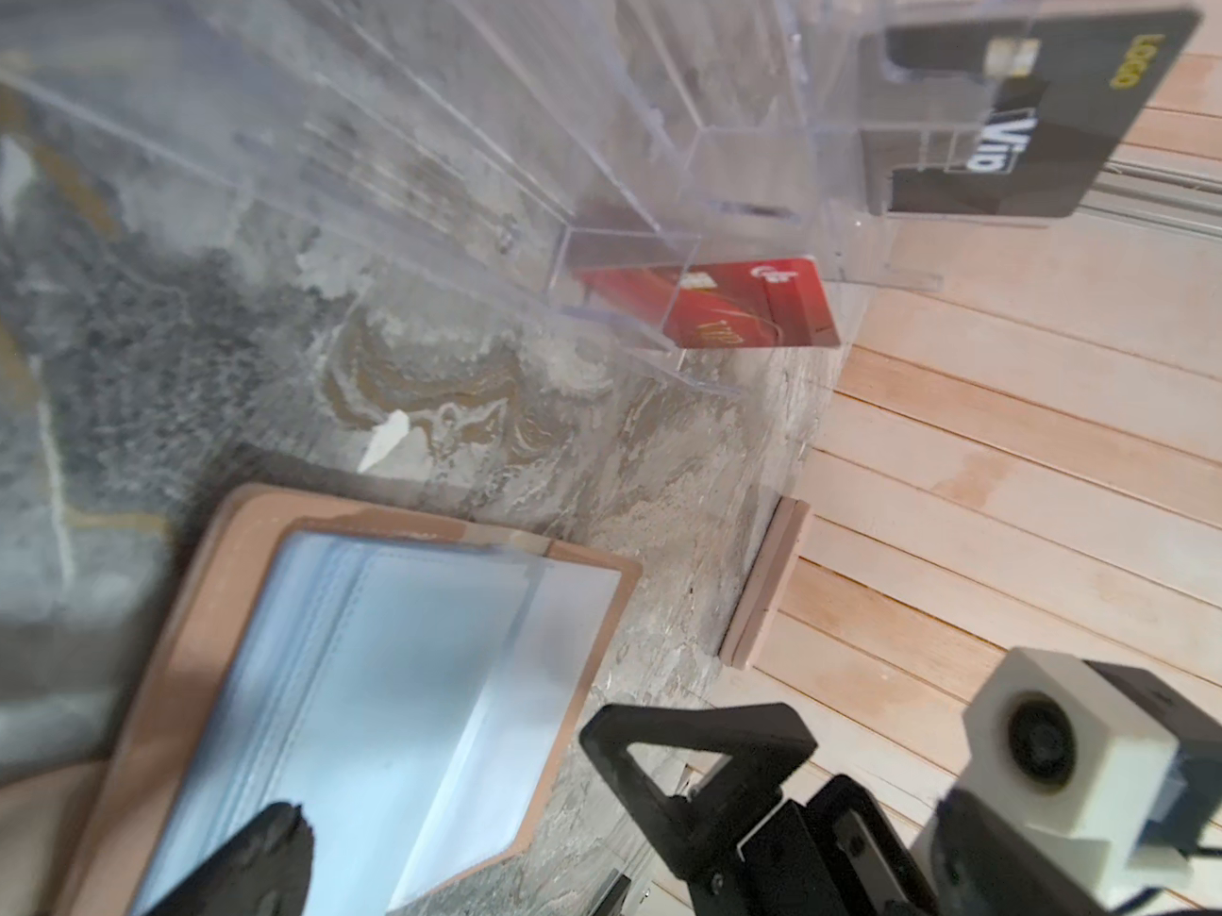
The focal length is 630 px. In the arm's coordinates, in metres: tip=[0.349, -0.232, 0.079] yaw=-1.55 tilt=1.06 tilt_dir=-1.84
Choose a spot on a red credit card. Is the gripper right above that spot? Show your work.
Red credit card: at (739, 301)
Where the gripper would land: (346, 663)
Error right in the picture: about 0.108 m
Error up in the picture: about 0.025 m
Picture right, in the arm's axes = (cos(yaw), sin(yaw)) = (cos(-1.55), sin(-1.55)) = (0.021, -1.000)
Picture up, in the arm's axes = (-sin(yaw), cos(yaw)) = (1.000, 0.021)
Move = error right * picture right + error up * picture up = 0.108 * (0.021, -1.000) + 0.025 * (1.000, 0.021) = (0.027, -0.107) m
Target = tip + move = (0.349, -0.232) + (0.027, -0.107) = (0.376, -0.339) m
Distance to move = sqrt(0.027^2 + (-0.107)^2) = 0.110 m
Lined up (within 0.02 m)? 0.110 >= 0.02, so no
